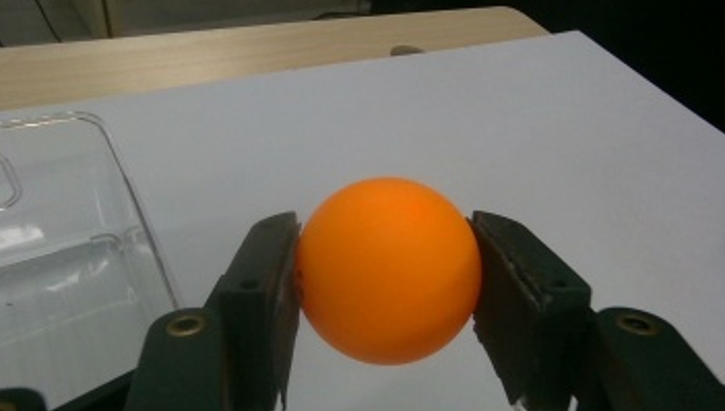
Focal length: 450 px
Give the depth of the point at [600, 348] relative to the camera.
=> approx. 7 cm
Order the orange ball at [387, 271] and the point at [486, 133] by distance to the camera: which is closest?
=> the orange ball at [387, 271]
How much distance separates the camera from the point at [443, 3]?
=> approx. 139 cm
